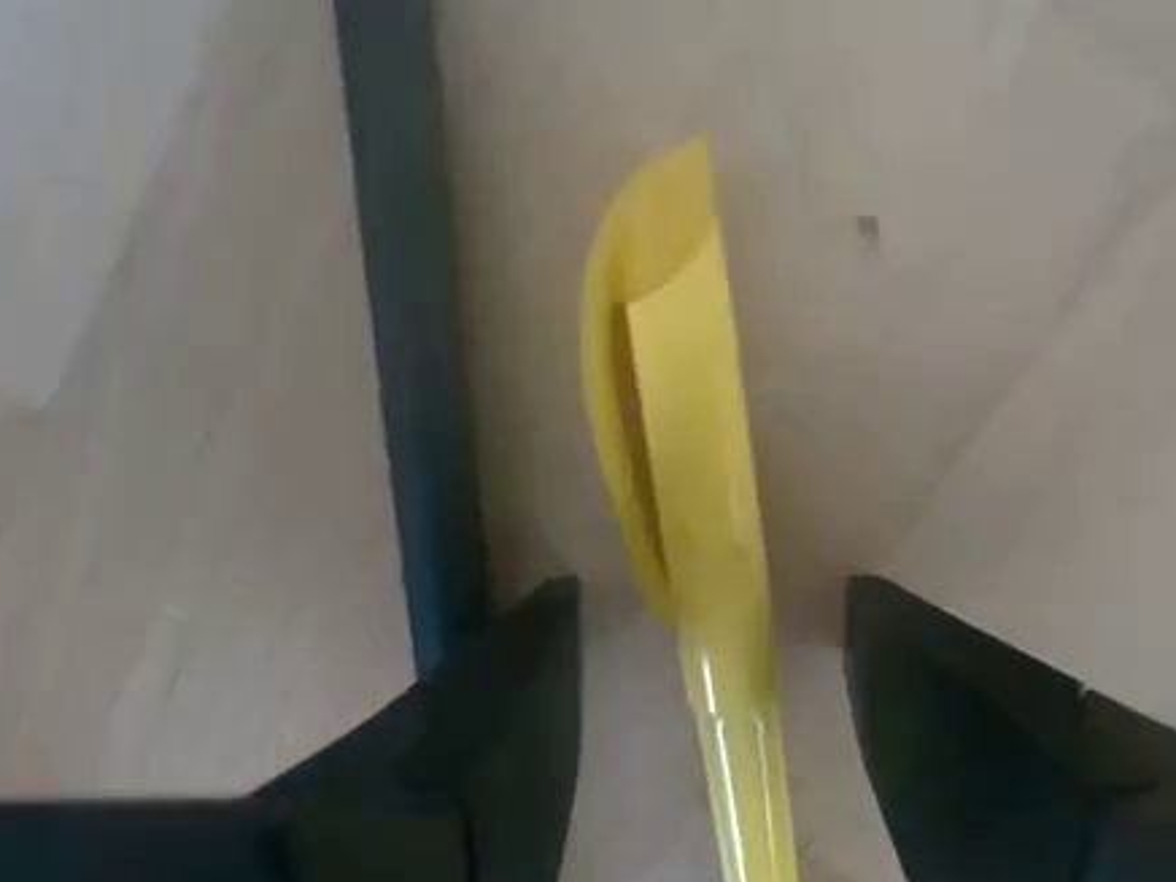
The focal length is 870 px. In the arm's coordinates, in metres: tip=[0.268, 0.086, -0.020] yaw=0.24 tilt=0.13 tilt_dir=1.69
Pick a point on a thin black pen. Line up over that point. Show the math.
Thin black pen: at (408, 325)
Where the gripper would land: (702, 627)
Gap right in the image ≈ -0.033 m
Gap up in the image ≈ 0.038 m
Image right, in the arm's axes = (cos(yaw), sin(yaw)) = (cos(0.24), sin(0.24)) = (0.971, 0.238)
Image up, in the arm's axes = (-sin(yaw), cos(yaw)) = (-0.238, 0.971)
Move = gap right × image right + gap up × image up = -0.033 × (0.971, 0.238) + 0.038 × (-0.238, 0.971) = (-0.041, 0.029) m
Target = tip + move = (0.268, 0.086) + (-0.041, 0.029) = (0.227, 0.115) m
Length of the move = √((-0.041)² + 0.029²) = 0.050 m
Lined up before the move (within 0.02 m)? 0.050 ≥ 0.02, so no
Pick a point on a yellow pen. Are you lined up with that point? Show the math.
Yellow pen: at (689, 486)
Where the gripper would land: (702, 627)
Gap right in the image ≈ -0.003 m
Gap up in the image ≈ 0.020 m
Image right, in the arm's axes = (cos(yaw), sin(yaw)) = (cos(0.24), sin(0.24)) = (0.971, 0.238)
Image up, in the arm's axes = (-sin(yaw), cos(yaw)) = (-0.238, 0.971)
Move = gap right × image right + gap up × image up = -0.003 × (0.971, 0.238) + 0.020 × (-0.238, 0.971) = (-0.008, 0.019) m
Target = tip + move = (0.268, 0.086) + (-0.008, 0.019) = (0.260, 0.105) m
Length of the move = √((-0.008)² + 0.019²) = 0.021 m
Lined up (within 0.02 m)? 0.021 ≥ 0.02, so no
